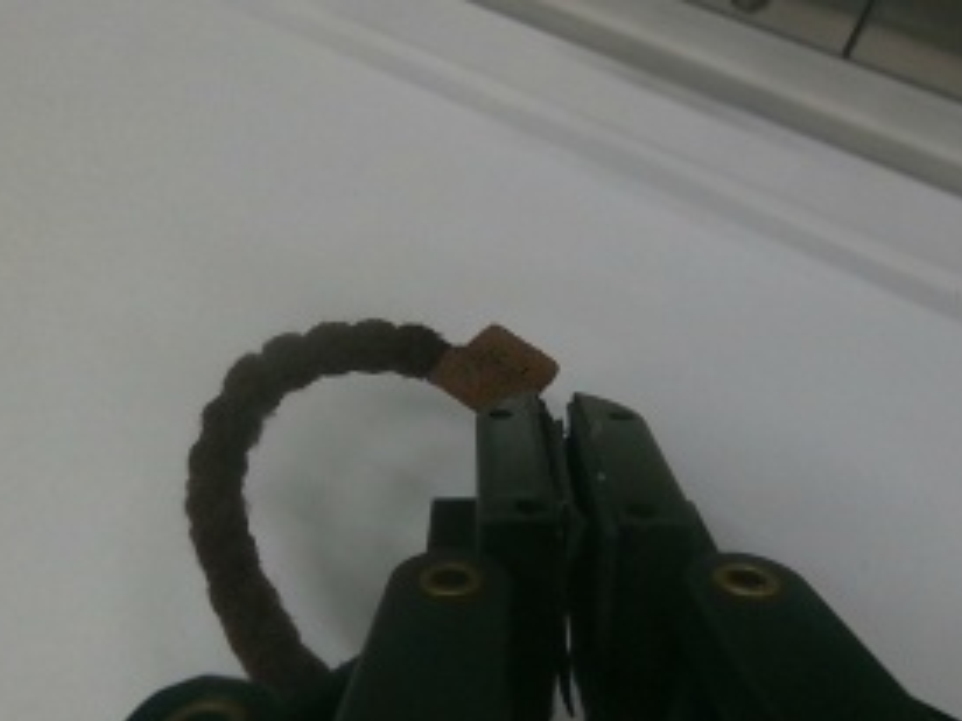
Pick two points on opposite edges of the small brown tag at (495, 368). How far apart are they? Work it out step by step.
Real span ≈ 1.4 cm
Opposite edges: (471, 409), (515, 337)
Span in pixels = sqrt((515 - 471)^2 + (409 - 337)^2) = 84 px
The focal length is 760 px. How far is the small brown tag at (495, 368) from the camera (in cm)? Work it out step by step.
Depth = focal length * real span / span in pixels = 760 * 1.4 / 84 = 12.7 cm
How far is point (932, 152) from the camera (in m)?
0.202
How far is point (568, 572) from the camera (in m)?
0.080
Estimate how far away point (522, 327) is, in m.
0.175
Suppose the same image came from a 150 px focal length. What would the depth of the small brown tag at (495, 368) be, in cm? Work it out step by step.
Depth = focal length * real span / span in pixels = 150 * 1.4 / 84 = 2.5 cm
